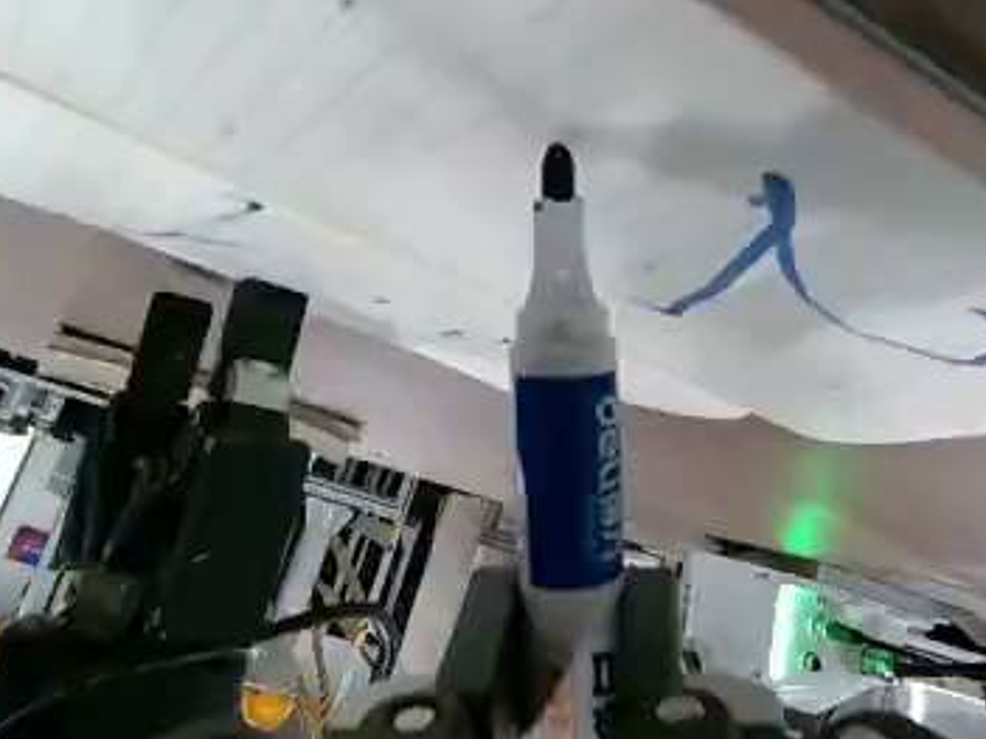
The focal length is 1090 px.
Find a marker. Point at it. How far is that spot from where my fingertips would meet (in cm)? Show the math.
Where the fingertips would meet: pixel (581, 611), depth ≈ 15.6 cm
Marker: pixel (566, 358), depth ≈ 13.3 cm
Forward = object depth - fingertip depth = 13.3 - 15.6 = -2.3 cm
Right of the fingertips ≈ -0.1 cm
Down from the fingertips ≈ -3.9 cm
Total distance = sqrt(forward^2 + right^2 + down^2) = sqrt((-2.3)^2 + (-0.1)^2 + (-3.9)^2) = 4.5 cm
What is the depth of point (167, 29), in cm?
15.3
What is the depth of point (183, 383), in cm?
39.3
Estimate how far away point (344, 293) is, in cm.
25.8
